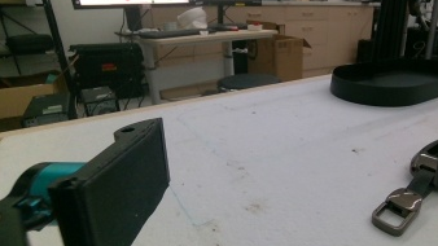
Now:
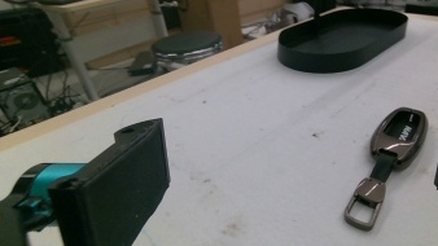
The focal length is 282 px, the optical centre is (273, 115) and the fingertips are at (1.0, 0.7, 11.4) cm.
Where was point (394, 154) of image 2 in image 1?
[434, 171]
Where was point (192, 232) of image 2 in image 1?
[217, 203]
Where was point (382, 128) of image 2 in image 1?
[426, 148]
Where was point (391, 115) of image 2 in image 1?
out of view
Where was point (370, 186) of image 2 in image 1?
[402, 192]
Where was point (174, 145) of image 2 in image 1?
[218, 139]
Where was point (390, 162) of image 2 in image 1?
[430, 179]
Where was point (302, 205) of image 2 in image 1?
[329, 202]
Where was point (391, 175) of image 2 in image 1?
[431, 194]
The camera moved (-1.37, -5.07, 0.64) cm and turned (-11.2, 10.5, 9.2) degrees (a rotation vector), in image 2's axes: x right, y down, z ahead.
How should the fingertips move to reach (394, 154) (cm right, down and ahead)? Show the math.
Same point in image 1: (434, 171)
Lens distortion: small
Without the rotation = (434, 171) rotated by (11.2, -10.5, -9.2) degrees = (372, 93)
Shift in y = 93 - 154 = -61 px
Pixels from centre = 93 - 115 = -22 px
Depth = (focal length * move down - pixels from centre * move ahead) / shift = (282 * (-5.07) - (-22) * 0.64) / (-61) = (-1429.74 - (-14.08)) / (-61) = -1415.66 / (-61) = 23.2 cm
Right of the camera = (x - centre x) * depth / focal length = (394 - 273) * 23.2 / 282 = 10.0 cm
Down from the camera = (y - centre y) * depth / focal length = (154 - 115) * 23.2 / 282 = 3.2 cm
Offset = (right, down, depth) - fingertips = (10.0, 3.2, 23.2) - (1.0, 0.7, 11.4) = (9.0, 2.5, 11.8) cm
Between the fingers? no
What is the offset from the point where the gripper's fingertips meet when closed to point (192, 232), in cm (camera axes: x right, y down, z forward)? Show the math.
Same point in image 1: (217, 203)
Lens distortion: small
Without the rotation = (217, 203) rotated by (11.2, -10.5, -9.2) degrees = (175, 160)
Shift in y = 160 - 232 = -72 px
Pixels from centre = 160 - 115 = 45 px
Depth = (focal length * move down - pixels from centre * move ahead) / shift = (282 * (-5.07) - 45 * 0.64) / (-72) = (-1429.74 - 28.8) / (-72) = -1458.54 / (-72) = 20.3 cm
Right of the camera = (x - centre x) * depth / focal length = (192 - 273) * 20.3 / 282 = -5.8 cm
Down from the camera = (y - centre y) * depth / focal length = (232 - 115) * 20.3 / 282 = 8.4 cm
Offset = (right, down, depth) - fingertips = (-5.8, 8.4, 20.3) - (1.0, 0.7, 11.4) = (-6.8, 7.7, 8.9) cm
Between the fingers? no
